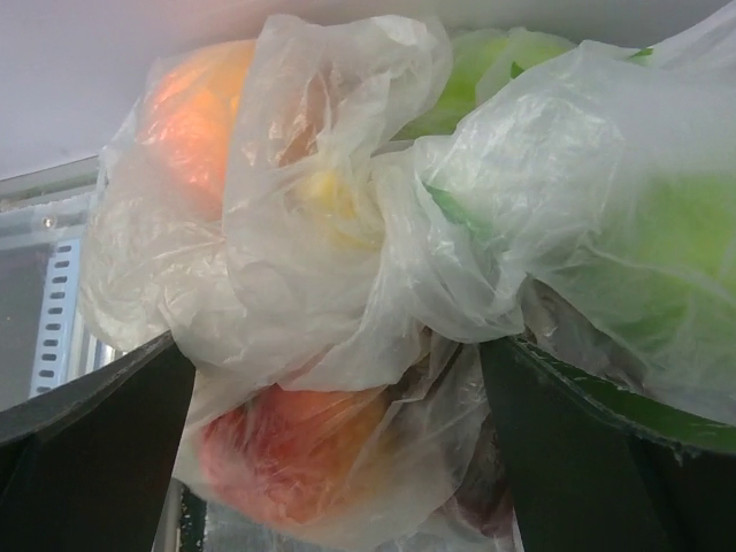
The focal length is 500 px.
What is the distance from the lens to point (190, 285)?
0.460 feet

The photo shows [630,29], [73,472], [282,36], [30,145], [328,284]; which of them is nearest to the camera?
[73,472]

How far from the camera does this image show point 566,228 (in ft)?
0.416

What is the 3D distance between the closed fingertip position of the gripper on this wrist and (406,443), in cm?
3.9

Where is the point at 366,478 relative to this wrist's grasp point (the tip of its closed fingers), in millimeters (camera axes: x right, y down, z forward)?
(8, 42, 1)

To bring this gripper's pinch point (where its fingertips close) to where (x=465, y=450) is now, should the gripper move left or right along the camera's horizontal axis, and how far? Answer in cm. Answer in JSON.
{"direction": "right", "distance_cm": 4.0}

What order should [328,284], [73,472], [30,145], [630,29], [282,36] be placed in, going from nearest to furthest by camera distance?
[73,472] < [328,284] < [282,36] < [630,29] < [30,145]

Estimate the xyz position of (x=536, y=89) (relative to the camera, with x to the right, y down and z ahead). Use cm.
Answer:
(4.6, -5.1, 13.8)

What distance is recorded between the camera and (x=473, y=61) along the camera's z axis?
0.599ft

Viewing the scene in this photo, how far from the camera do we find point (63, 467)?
79 millimetres

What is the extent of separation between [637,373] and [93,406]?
0.489ft

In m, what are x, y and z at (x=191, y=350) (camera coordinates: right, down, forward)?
(-0.050, 0.021, 0.138)

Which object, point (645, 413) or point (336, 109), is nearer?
point (645, 413)

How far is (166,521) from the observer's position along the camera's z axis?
262 mm

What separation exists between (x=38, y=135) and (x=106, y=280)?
22.3 centimetres

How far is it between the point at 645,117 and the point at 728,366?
7.4 cm

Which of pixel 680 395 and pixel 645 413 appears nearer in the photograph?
pixel 645 413

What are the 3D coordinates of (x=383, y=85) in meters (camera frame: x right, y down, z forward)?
(0.004, -0.056, 0.146)

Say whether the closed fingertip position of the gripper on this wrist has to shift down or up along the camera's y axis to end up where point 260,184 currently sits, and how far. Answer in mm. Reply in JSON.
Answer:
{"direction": "up", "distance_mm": 44}

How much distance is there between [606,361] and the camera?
0.158 meters

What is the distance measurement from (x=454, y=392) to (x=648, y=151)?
0.284 feet

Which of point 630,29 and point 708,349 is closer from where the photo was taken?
point 708,349

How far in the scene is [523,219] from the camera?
0.126 metres

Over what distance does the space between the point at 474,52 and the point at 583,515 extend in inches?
6.15

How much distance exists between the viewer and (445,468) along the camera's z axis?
158 millimetres

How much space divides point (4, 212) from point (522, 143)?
1.375 ft

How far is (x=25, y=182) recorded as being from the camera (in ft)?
1.244
